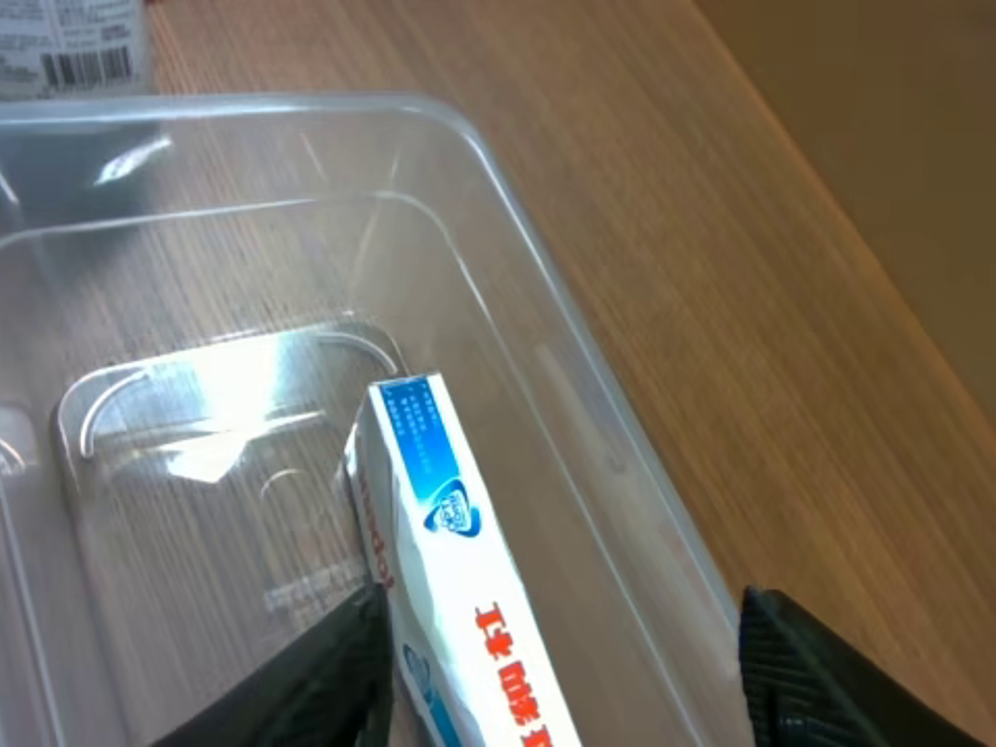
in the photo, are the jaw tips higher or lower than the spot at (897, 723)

Higher.

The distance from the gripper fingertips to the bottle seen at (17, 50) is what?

About 0.252 metres.

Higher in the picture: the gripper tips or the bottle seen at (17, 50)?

The bottle seen at (17, 50).

